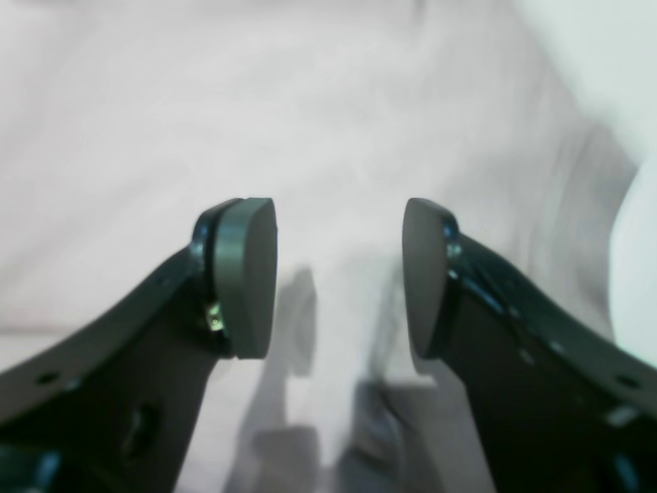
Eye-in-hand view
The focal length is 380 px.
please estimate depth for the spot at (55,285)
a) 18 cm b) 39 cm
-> a) 18 cm
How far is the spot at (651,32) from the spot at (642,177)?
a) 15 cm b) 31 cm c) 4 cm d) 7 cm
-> d) 7 cm
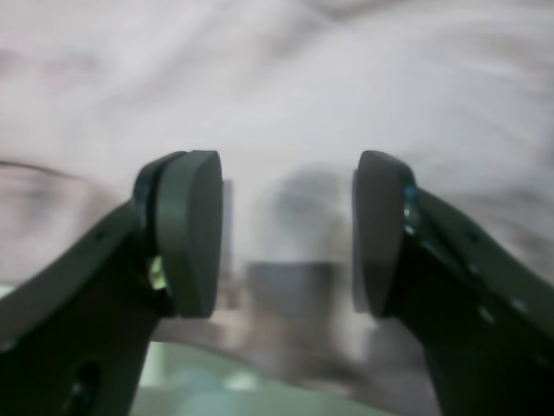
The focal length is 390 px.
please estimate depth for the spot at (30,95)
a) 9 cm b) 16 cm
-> b) 16 cm
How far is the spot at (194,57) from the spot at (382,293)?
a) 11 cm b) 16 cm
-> a) 11 cm
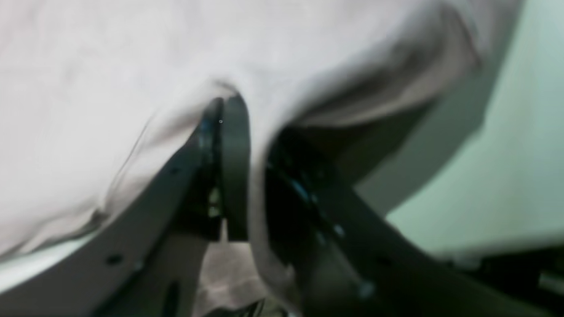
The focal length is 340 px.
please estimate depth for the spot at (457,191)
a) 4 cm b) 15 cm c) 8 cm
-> b) 15 cm
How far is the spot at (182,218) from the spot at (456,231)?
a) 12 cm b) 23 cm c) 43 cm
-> a) 12 cm
